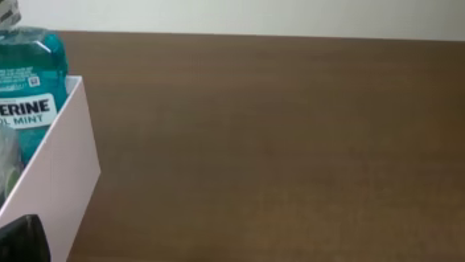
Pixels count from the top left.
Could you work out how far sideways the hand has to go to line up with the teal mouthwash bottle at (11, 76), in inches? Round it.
6 to the left
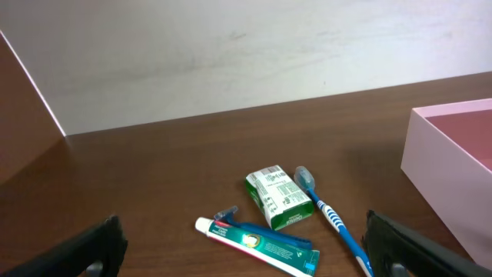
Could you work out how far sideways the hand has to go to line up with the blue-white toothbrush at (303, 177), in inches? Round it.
3 to the right
